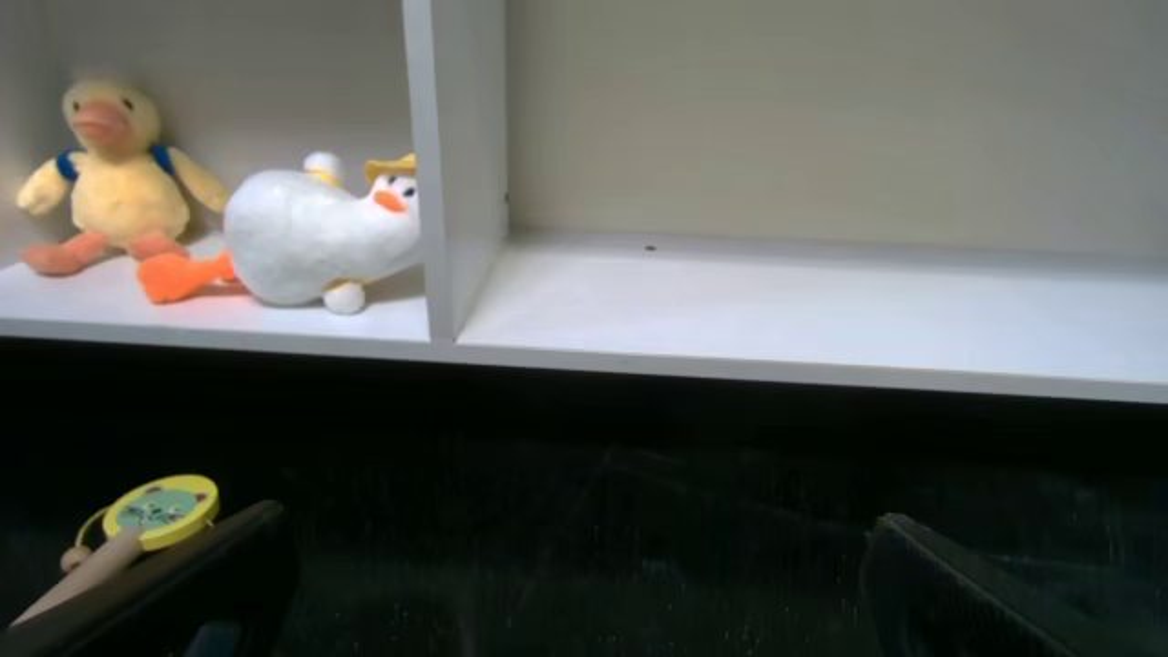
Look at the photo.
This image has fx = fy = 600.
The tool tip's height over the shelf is 8.7 cm.
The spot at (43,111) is 8.2 cm above the shelf.
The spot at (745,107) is 9.3 cm above the shelf.
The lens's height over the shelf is 16.4 cm.
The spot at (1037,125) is 8.9 cm above the shelf.
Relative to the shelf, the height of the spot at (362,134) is 6.8 cm.
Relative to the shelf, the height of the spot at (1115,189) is 4.9 cm.
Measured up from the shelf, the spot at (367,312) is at 0.0 cm.
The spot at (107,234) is 1.9 cm above the shelf.
